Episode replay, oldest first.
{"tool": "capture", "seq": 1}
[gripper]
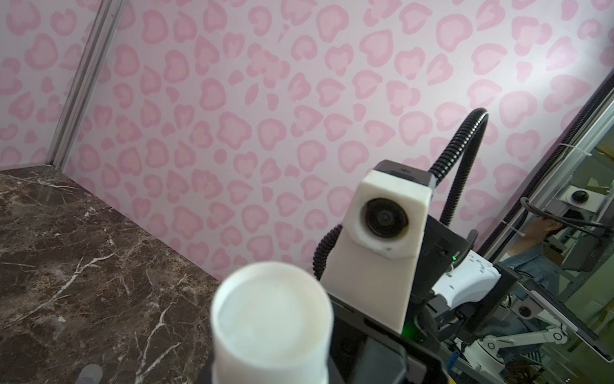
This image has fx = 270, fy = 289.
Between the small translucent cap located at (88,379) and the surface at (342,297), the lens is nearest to the small translucent cap located at (88,379).
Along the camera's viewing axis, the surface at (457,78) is 65.4 cm out.
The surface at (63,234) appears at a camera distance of 46.5 cm.
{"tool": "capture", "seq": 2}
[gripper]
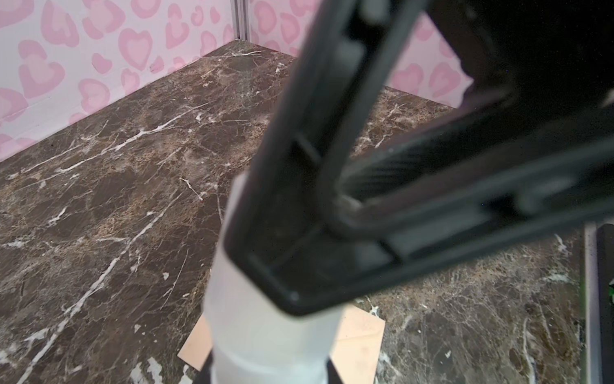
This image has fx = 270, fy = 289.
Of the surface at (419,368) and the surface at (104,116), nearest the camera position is the surface at (419,368).
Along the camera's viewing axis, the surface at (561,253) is 35.4 cm out.
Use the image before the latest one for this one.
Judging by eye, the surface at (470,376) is 103.2 cm from the camera.
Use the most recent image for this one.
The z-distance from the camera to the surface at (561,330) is 29.6 cm.
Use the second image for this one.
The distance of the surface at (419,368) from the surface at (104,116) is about 56.2 cm.
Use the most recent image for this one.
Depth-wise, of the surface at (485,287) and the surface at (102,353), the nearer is the surface at (102,353).
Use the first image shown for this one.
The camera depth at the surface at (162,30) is 61.0 cm.
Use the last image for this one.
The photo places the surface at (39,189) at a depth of 32.9 cm.
